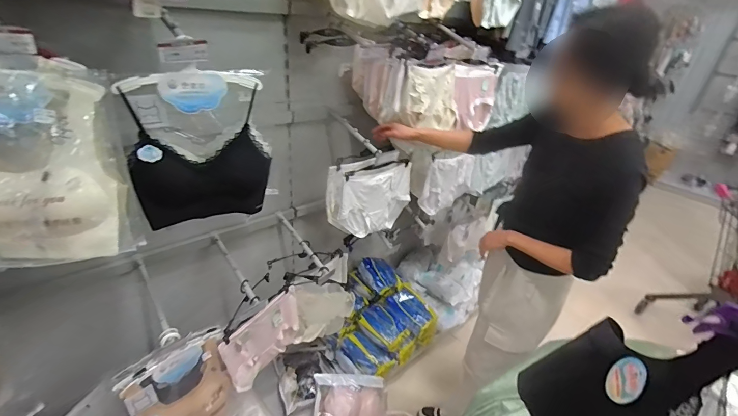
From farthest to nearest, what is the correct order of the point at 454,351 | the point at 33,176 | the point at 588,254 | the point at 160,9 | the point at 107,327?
the point at 454,351 > the point at 107,327 > the point at 588,254 > the point at 160,9 > the point at 33,176

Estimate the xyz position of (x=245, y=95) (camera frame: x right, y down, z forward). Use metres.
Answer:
(-0.301, -0.272, 0.870)

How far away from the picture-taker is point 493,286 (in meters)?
1.253

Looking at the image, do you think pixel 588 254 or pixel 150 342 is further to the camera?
pixel 150 342

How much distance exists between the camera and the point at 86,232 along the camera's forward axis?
672 millimetres

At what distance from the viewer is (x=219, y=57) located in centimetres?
101.8

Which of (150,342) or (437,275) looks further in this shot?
(437,275)

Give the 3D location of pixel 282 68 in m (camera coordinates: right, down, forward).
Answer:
(-0.299, -0.481, 1.237)

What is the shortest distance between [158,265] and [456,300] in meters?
1.473

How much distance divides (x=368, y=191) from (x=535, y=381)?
95.7 cm

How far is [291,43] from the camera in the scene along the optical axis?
1229 millimetres

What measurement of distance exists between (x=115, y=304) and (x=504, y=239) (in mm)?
1282

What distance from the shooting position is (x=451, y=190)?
5.690 ft

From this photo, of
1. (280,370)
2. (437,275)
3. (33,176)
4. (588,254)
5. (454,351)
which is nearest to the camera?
(33,176)

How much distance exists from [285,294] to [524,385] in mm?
990

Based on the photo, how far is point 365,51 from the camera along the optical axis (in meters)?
1.013

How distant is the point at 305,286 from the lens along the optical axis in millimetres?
1395

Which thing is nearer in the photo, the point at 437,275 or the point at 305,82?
the point at 305,82

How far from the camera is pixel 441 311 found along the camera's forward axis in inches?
78.63

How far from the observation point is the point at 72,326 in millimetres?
1109

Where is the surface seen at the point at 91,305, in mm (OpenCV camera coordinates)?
(-867, 304, 1121)

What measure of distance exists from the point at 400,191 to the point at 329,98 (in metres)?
0.470

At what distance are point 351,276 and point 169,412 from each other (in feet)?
3.355
